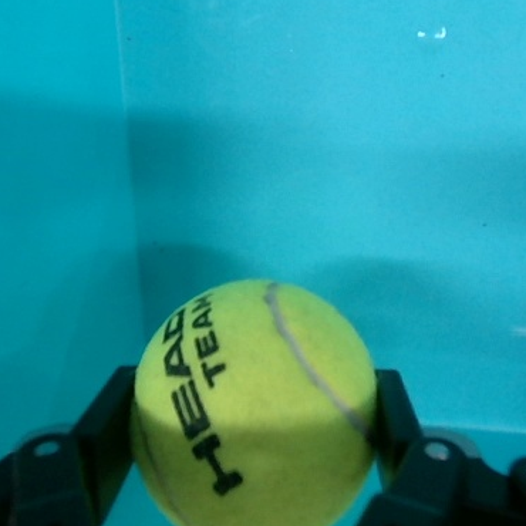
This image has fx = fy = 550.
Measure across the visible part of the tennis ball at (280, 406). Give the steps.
Real size ~ 5.9 cm
Edge pixels: (132, 406), (374, 406)
Apparent size = 374 - 132 = 242 px
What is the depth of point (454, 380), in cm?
22.0
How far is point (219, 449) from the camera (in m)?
0.12
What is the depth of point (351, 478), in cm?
13.0
